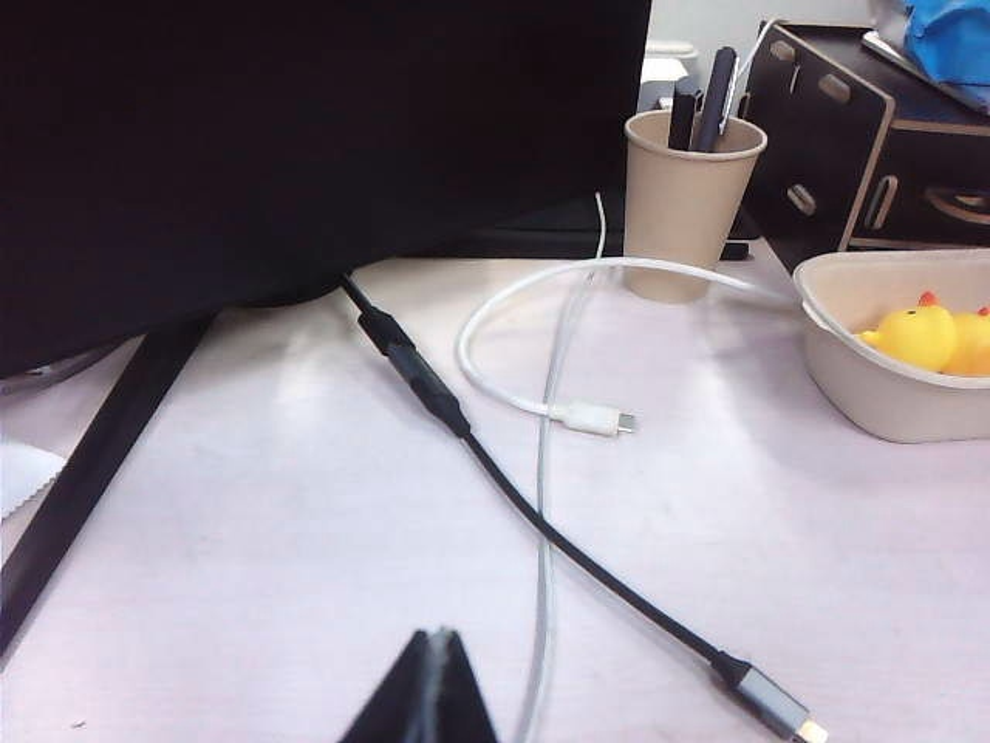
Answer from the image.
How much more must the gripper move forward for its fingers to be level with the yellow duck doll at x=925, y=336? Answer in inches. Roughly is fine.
9
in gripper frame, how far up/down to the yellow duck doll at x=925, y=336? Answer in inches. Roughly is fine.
down: 3
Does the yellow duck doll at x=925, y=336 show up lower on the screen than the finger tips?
no
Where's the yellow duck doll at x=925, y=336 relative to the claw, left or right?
right
